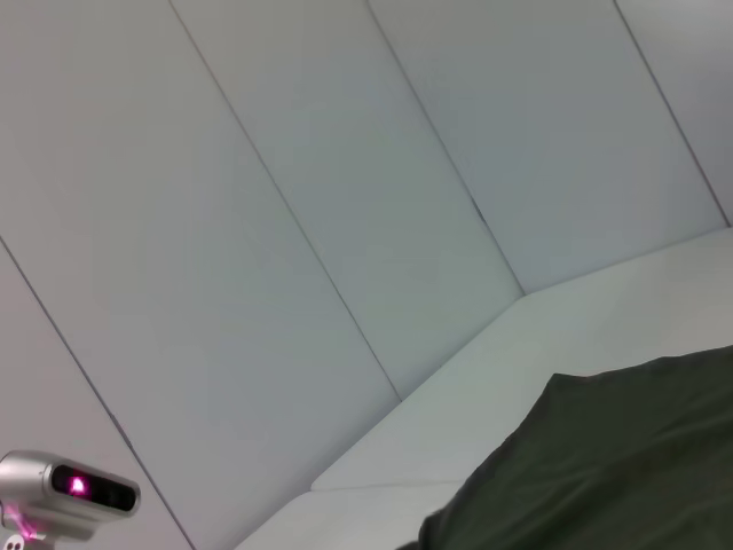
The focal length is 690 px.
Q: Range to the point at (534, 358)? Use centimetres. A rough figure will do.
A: Around 95 centimeters.
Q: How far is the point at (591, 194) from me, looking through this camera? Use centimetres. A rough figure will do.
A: Around 114 centimeters.
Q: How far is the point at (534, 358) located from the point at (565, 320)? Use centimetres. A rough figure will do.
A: Around 12 centimeters.
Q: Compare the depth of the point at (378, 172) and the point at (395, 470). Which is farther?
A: The point at (378, 172).
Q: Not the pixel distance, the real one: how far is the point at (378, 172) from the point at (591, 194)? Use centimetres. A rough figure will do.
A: Around 35 centimeters.
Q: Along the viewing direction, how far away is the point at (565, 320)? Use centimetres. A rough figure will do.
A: Around 104 centimeters.
